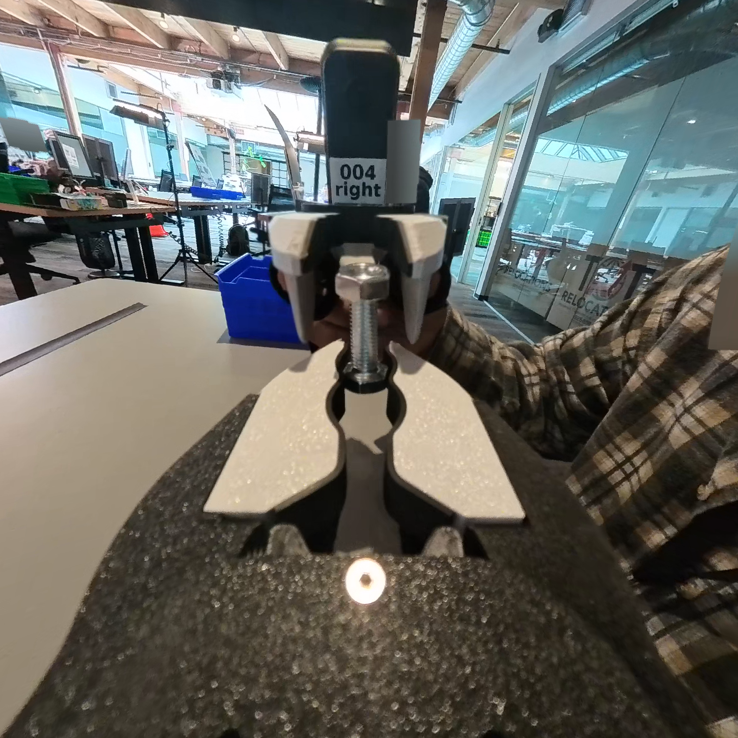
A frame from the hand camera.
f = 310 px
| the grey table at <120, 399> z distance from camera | 33.8 cm |
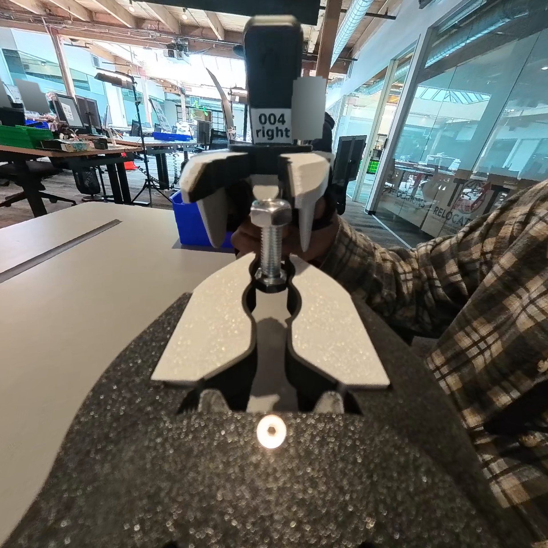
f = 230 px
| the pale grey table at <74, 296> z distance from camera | 32.8 cm |
